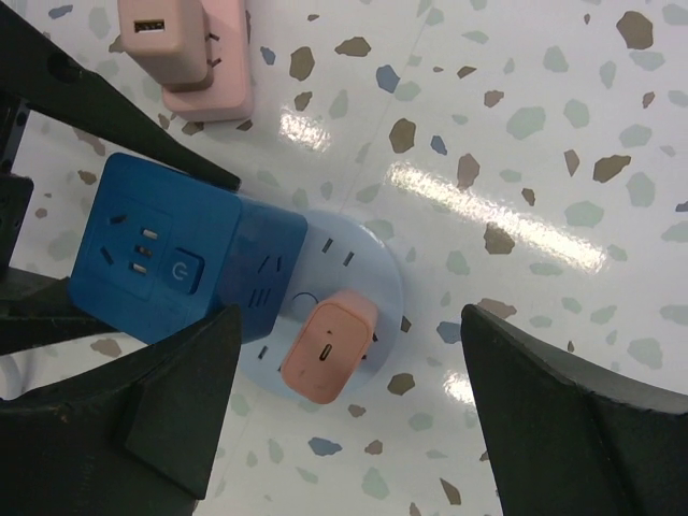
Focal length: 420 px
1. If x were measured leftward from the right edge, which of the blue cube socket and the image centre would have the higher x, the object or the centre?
the object
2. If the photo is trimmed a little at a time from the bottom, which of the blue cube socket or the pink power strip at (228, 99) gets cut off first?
the blue cube socket
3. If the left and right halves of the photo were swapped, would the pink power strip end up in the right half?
yes
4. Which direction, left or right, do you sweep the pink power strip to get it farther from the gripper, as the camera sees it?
left
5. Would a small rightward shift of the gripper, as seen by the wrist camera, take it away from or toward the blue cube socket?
away from
